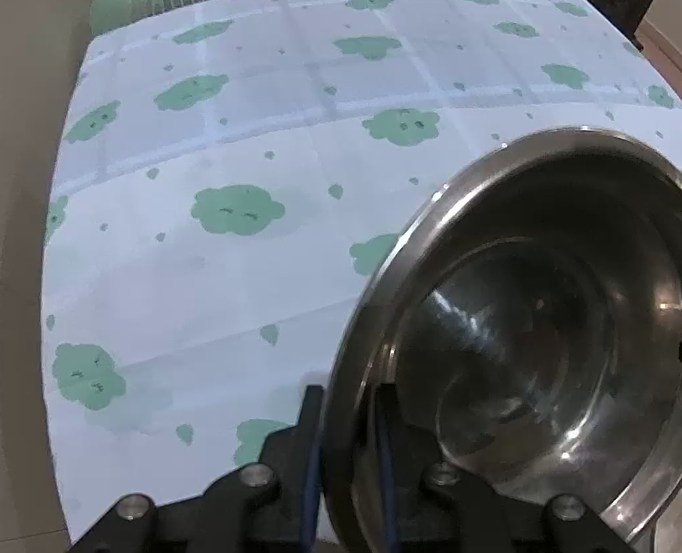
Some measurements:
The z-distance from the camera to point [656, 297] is 136mm.
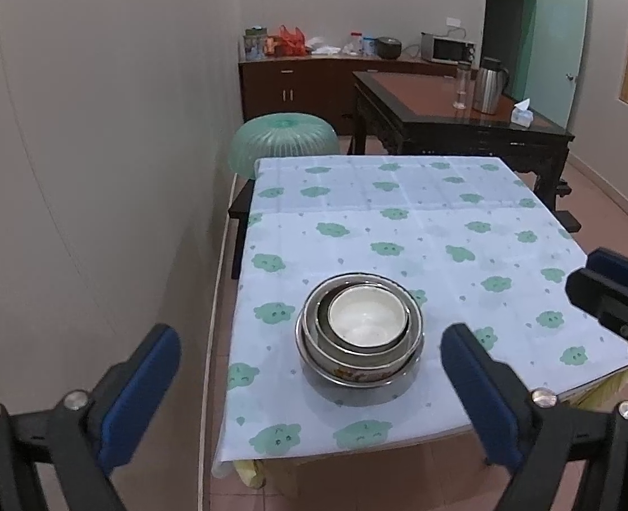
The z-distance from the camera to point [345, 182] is 882mm.
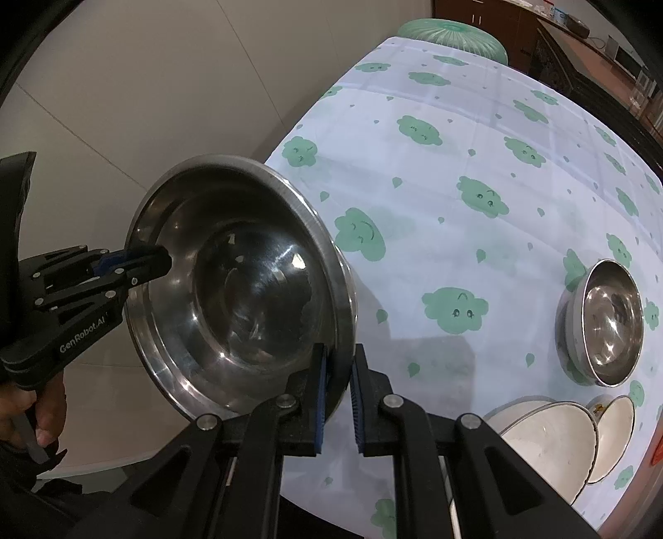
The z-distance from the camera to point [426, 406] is 208mm.
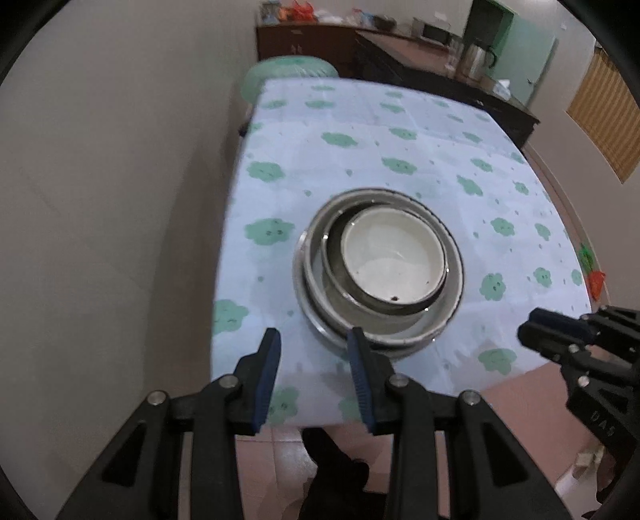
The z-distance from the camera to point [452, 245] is 225mm.
